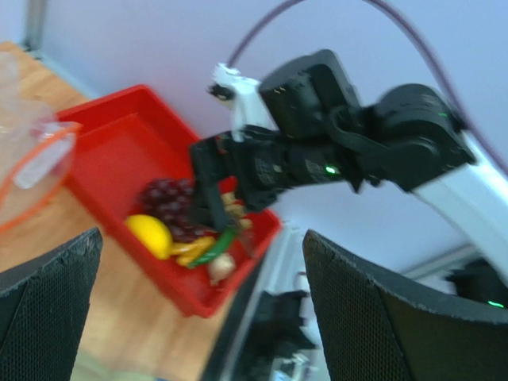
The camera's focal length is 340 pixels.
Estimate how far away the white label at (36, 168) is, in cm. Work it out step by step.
Physical size ≈ 10.4 cm
Opposite edges: (18, 186), (67, 140)
Size in the image = √((67 - 18)² + (186 - 140)²) = 67 px
Depth = focal length · physical size / size in the image = 340 · 10.4 / 67 = 52.8 cm
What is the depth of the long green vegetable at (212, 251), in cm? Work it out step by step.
Physical size ≈ 10.1 cm
Opposite edges: (198, 265), (236, 230)
Size in the image = √((236 - 198)² + (265 - 230)²) = 52 px
Depth = focal length · physical size / size in the image = 340 · 10.1 / 52 = 66.0 cm
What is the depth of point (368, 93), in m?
0.585
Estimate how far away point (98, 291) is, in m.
0.541
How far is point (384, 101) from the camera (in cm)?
29.8
